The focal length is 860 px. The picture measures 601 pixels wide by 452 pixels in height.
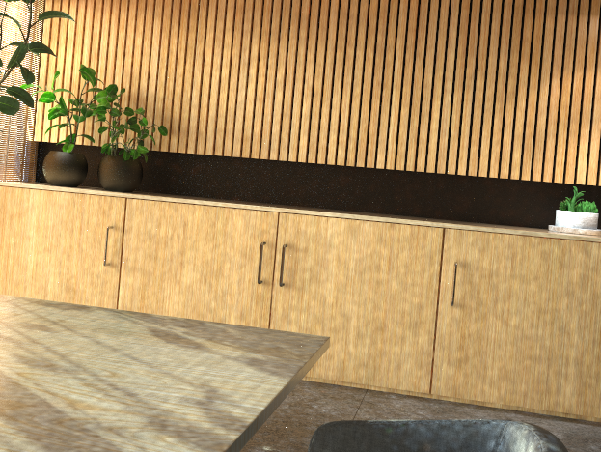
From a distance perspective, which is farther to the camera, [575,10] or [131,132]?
[131,132]

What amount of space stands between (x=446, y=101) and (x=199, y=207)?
6.95 feet

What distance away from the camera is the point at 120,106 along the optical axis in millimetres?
7332

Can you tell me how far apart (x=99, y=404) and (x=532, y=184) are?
18.0 feet

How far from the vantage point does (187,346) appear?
108 inches

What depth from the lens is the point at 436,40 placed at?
23.0 feet

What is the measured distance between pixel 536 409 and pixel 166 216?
3.05 metres

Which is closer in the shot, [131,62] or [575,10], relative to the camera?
[575,10]

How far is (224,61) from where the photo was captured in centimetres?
712

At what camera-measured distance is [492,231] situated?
20.3ft

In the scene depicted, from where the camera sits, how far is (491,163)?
6.77 meters

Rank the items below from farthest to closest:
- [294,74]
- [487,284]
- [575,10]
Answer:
[294,74]
[575,10]
[487,284]

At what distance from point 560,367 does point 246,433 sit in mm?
4673

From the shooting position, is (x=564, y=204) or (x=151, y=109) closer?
(x=564, y=204)

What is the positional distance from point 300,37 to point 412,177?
147 centimetres

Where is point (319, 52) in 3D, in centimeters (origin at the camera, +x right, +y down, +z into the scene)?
(16, -142, 698)

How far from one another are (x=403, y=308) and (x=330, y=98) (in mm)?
1837

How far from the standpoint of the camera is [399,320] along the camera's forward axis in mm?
6333

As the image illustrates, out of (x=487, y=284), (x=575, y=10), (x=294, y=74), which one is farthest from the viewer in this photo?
(x=294, y=74)

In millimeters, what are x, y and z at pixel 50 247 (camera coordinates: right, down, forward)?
(-2017, 177, 6815)

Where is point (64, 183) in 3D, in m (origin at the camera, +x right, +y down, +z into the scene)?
(-1.96, -0.35, 6.98)

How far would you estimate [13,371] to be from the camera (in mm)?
2199

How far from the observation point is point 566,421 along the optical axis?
607 cm
